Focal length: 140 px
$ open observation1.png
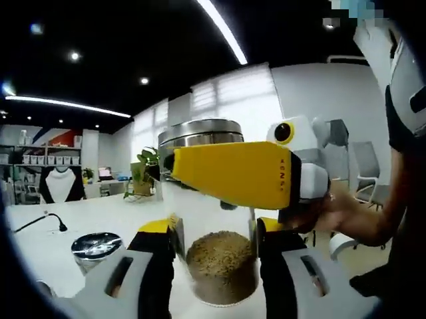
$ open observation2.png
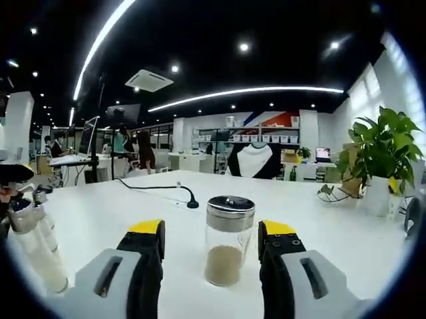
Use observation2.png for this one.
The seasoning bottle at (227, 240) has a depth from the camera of 13 cm.
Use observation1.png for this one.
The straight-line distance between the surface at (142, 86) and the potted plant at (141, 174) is 295 cm.
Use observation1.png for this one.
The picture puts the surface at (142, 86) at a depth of 266 cm.
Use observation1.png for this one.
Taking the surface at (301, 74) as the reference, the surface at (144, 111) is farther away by 171 cm.
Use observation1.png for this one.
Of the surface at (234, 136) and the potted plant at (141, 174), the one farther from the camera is the potted plant at (141, 174).
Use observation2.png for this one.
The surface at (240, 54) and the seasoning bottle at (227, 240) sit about 306 cm from each other.
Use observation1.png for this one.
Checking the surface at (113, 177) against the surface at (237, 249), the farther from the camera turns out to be the surface at (113, 177).
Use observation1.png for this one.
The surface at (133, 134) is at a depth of 363 cm.
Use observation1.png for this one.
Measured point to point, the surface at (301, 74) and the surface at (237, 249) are 263 cm apart.
